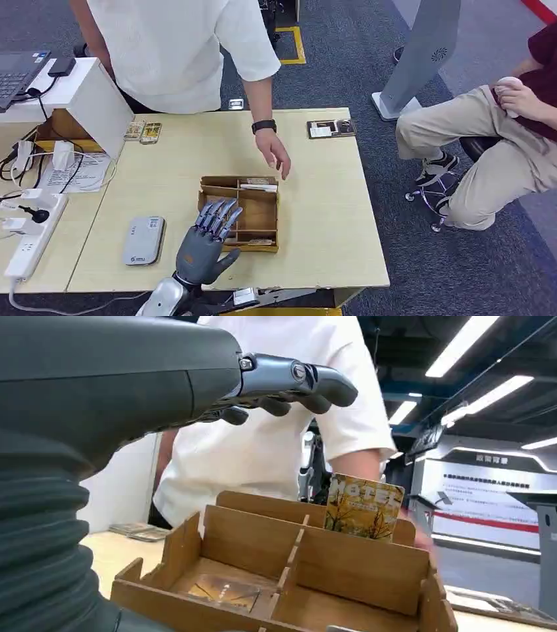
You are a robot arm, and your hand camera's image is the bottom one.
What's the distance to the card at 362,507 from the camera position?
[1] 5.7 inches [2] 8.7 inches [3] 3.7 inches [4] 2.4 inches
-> [2]
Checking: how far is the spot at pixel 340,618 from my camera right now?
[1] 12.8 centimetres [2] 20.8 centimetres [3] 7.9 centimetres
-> [2]
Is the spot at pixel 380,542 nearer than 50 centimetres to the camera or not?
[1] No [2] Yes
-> [2]
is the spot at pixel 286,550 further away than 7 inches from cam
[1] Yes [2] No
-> [1]
